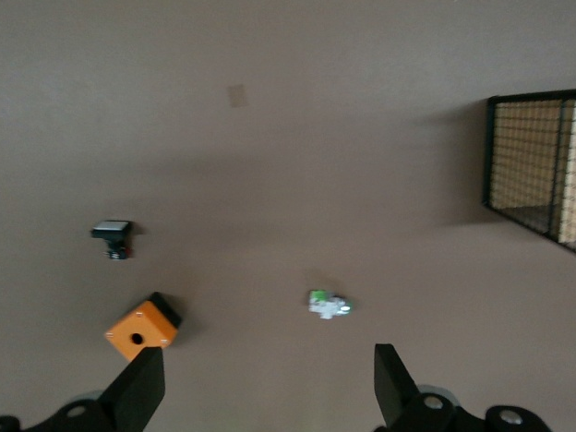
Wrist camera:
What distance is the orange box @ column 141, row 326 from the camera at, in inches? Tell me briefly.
The camera sees the orange box @ column 141, row 326 at a depth of 21.5 inches.

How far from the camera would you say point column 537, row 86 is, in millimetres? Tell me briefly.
Point column 537, row 86 is at a depth of 479 millimetres.

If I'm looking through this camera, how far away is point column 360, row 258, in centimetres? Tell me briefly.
From the viewpoint of this photo, point column 360, row 258 is 56.3 centimetres away.

